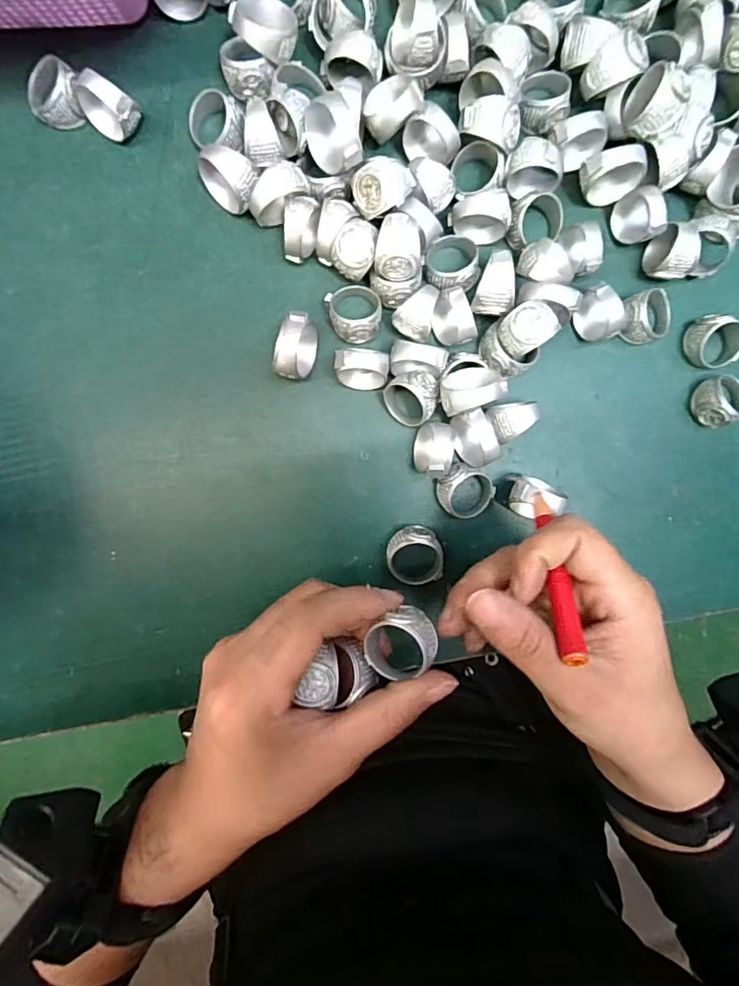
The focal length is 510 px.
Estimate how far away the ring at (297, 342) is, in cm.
23.6
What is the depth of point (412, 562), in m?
0.240
